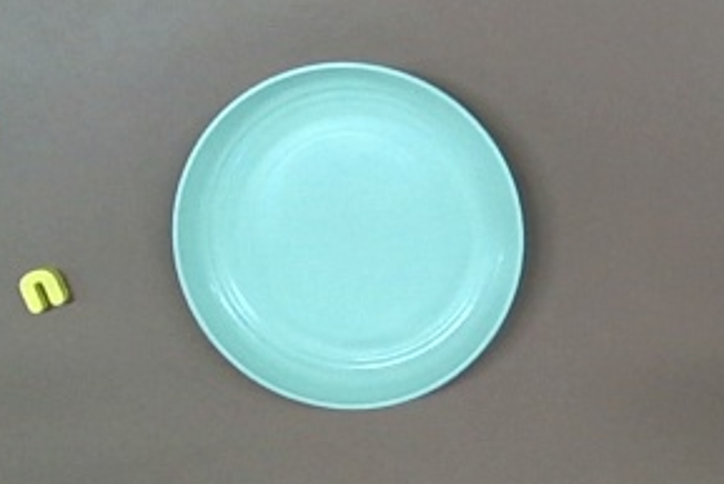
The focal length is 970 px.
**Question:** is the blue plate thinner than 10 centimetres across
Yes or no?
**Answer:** no

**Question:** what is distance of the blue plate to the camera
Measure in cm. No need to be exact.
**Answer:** Approximately 57 centimetres.

